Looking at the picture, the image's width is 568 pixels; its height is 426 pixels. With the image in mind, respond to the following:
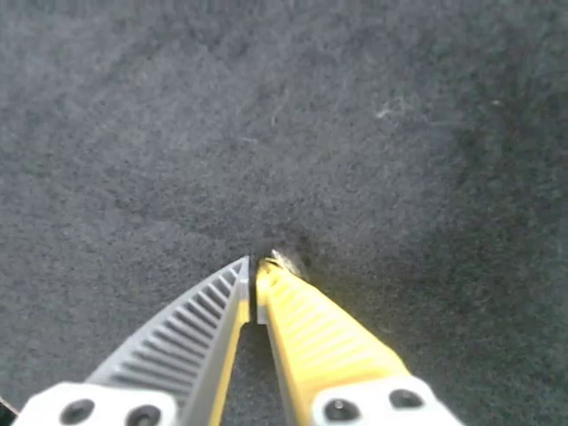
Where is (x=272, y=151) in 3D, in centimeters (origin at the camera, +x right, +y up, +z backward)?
(-0.1, 1.4, -10.2)

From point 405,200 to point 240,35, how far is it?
5.7 centimetres

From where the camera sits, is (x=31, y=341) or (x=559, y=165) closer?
(x=559, y=165)

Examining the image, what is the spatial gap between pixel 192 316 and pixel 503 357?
3.66 inches

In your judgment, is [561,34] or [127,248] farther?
[127,248]

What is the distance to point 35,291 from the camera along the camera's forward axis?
0.387 feet

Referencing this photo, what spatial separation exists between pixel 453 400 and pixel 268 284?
72 mm

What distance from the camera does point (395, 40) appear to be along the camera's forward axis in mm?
93

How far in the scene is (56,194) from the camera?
108mm

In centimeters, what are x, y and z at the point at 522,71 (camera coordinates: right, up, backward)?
(5.7, 3.2, -9.4)

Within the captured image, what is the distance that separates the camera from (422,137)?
10.0 centimetres

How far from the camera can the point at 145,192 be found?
0.11 metres

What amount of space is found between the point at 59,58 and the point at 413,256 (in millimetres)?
102

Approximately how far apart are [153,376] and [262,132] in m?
0.06

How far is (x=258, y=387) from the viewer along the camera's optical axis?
0.419 feet

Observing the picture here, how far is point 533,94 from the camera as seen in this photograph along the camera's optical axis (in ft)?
0.31

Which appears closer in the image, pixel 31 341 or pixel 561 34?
pixel 561 34

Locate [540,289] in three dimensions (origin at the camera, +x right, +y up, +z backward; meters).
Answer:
(0.074, -0.023, -0.112)

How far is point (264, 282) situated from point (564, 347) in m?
0.09

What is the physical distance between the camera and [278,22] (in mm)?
92

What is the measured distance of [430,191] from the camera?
0.10 m
